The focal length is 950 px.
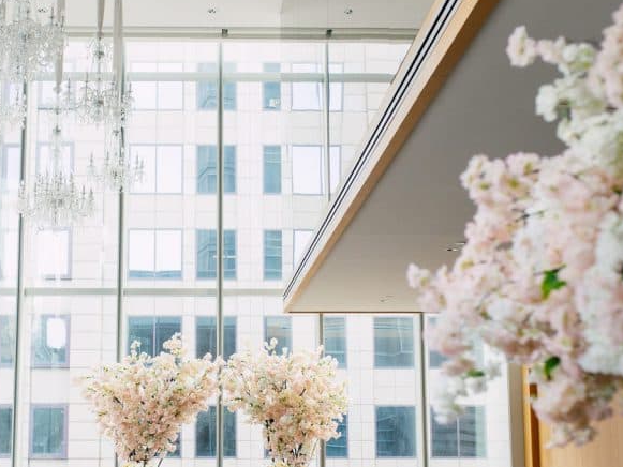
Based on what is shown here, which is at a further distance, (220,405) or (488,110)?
(220,405)

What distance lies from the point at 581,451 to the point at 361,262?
14.3 feet

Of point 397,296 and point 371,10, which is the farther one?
point 397,296

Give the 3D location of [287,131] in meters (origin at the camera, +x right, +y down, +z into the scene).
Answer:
(-0.35, -1.47, 13.89)

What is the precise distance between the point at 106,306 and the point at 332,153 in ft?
20.9

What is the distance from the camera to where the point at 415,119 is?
4937 mm

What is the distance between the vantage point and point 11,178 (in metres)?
14.3

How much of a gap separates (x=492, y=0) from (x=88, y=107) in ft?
19.6

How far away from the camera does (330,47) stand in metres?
8.73

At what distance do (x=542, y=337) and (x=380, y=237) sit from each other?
254 inches

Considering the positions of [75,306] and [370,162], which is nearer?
[370,162]

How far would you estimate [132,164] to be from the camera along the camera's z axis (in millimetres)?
14565

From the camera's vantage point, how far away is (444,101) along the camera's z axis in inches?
183

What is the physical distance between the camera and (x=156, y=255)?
14424 mm

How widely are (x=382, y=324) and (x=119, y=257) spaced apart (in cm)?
411

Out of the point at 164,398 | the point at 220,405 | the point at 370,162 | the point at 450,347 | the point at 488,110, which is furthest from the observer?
the point at 220,405

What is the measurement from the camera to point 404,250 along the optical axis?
28.9ft

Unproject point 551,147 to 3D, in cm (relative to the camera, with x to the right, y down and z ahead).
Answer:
(138, -50, 572)

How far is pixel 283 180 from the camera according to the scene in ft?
48.5

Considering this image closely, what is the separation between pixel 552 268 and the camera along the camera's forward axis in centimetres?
161

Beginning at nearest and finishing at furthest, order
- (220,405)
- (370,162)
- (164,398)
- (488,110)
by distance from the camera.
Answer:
(488,110)
(370,162)
(164,398)
(220,405)

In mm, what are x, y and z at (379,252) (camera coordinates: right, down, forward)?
(613, 175, 8846)

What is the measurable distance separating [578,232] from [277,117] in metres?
13.7
